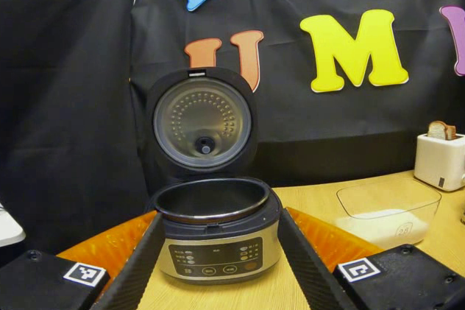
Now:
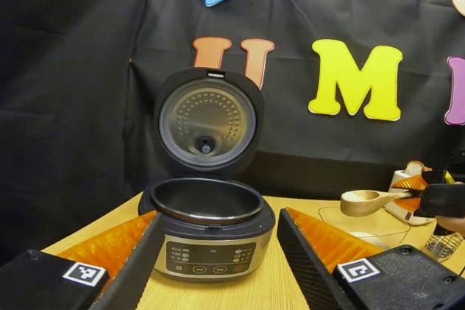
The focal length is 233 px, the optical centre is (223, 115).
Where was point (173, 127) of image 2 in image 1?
[169, 134]
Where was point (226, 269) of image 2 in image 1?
[237, 269]
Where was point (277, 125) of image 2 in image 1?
[283, 112]
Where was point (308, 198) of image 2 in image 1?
[333, 181]
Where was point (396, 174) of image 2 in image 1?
[420, 138]
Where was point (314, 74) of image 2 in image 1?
[309, 53]
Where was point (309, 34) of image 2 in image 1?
[294, 16]
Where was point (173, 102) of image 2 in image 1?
[163, 109]
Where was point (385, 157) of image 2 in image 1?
[403, 123]
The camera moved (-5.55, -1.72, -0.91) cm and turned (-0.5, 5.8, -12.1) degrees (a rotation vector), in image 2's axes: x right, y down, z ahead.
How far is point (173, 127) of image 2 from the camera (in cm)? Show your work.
Same point in image 1: (169, 134)
Lens distortion: small
With the camera's turn undone = (169, 134) rotated by (0.5, -5.8, 12.1) degrees = (141, 118)
Disparity in x = 141 - 173 = -32 px
Pixels from centre = 141 - 223 = -82 px
Depth = (focal length · move right - pixels from centre · move ahead) / disparity = (233 · (-5.55) - (-82) · (-0.91)) / (-32) = (-1293.15 - 74.62) / (-32) = -1367.77 / (-32) = 42.7 cm
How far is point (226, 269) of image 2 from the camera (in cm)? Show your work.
Same point in image 1: (237, 269)
Lens distortion: too large to triangulate
Depth by eye ≈ 24.7 cm
